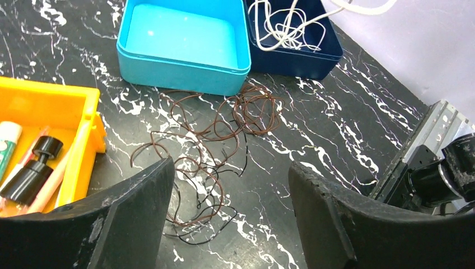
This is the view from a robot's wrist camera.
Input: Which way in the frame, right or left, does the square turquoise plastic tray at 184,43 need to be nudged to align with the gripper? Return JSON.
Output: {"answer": "right"}
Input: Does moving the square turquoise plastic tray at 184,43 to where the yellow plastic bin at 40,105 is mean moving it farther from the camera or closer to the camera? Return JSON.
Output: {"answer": "closer"}
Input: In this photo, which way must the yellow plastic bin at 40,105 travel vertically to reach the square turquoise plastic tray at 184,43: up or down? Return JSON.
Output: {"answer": "up"}
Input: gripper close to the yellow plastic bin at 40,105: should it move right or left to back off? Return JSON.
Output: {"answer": "right"}
